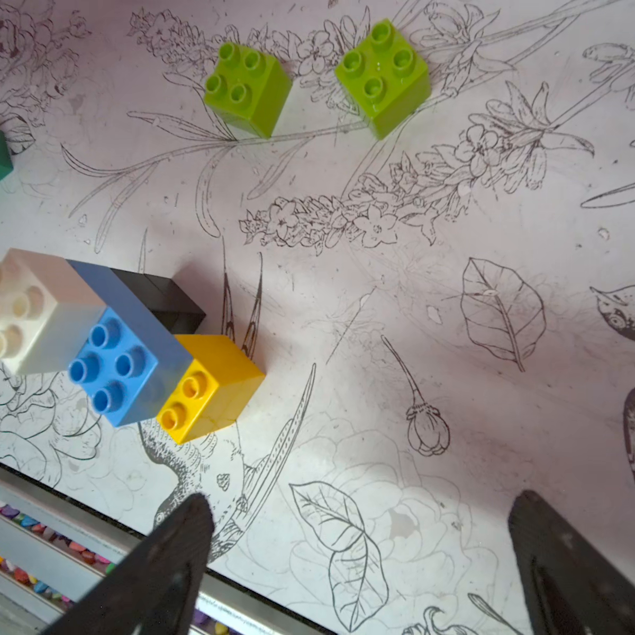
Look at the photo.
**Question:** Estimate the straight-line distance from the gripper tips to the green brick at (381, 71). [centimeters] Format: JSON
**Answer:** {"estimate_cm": 16.2}

